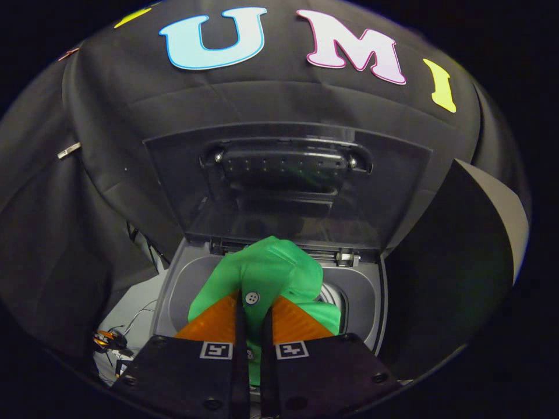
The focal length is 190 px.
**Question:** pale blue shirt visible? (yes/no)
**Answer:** no

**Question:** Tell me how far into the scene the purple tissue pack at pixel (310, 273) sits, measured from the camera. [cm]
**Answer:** no purple tissue pack visible

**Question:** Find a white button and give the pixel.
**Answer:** (251, 297)

